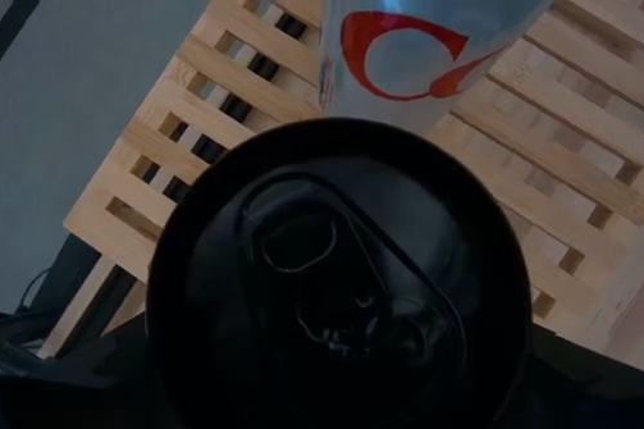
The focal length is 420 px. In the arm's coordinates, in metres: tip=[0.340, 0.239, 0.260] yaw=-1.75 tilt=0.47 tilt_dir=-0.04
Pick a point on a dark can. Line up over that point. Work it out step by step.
Dark can: at (338, 284)
Spot straight below the gripper: (329, 306)
Error right in the picture ~ 0.001 m
Error up in the picture ~ 0.006 m
Picture right, in the arm's axes = (cos(yaw), sin(yaw)) = (cos(-1.75), sin(-1.75)) = (-0.178, -0.984)
Picture up, in the arm's axes = (-sin(yaw), cos(yaw)) = (0.984, -0.178)
Move = error right * picture right + error up * picture up = 0.001 * (-0.178, -0.984) + 0.006 * (0.984, -0.178) = (0.006, -0.002) m
New position = tip + move = (0.340, 0.239) + (0.006, -0.002) = (0.346, 0.237) m
Distance to move = sqrt(0.006**2 + (-0.002)**2) = 0.006 m
Lined up to begin with (within 0.02 m)? 0.006 < 0.02, so yes
